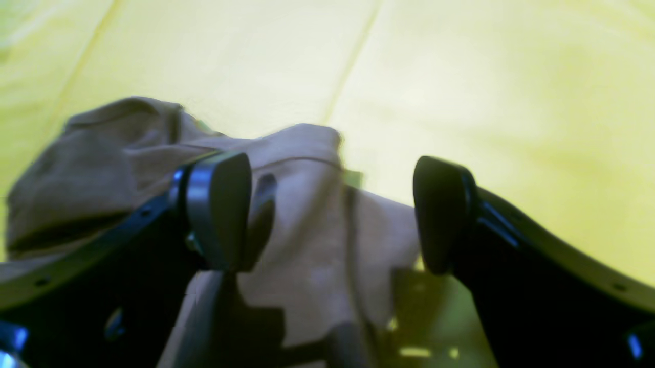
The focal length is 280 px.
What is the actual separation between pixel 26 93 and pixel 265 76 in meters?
0.234

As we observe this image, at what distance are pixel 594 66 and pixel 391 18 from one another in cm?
14.1

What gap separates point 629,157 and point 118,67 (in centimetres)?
38.5

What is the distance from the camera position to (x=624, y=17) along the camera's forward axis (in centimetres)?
18.8

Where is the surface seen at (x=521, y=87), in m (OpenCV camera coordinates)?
(0.130, -0.065, 0.187)

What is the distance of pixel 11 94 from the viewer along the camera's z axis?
0.258 m

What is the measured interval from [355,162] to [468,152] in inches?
2.90

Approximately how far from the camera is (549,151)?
175mm

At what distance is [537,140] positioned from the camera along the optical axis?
0.582 ft

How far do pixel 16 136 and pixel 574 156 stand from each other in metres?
0.438

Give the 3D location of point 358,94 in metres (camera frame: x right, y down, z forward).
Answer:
(0.022, -0.066, 0.204)

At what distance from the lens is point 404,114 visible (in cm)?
19.5

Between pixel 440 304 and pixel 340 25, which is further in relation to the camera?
pixel 340 25

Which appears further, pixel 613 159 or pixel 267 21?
pixel 267 21

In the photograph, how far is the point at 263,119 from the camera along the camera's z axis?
0.210 m

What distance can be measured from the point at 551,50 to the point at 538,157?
0.260 ft

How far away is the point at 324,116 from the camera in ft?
0.666

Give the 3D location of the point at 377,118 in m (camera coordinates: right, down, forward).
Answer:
(0.035, -0.046, 0.197)

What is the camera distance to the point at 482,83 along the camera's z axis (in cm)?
19.2

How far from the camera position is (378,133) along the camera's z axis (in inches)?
7.66

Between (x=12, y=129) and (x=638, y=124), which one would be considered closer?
(x=638, y=124)
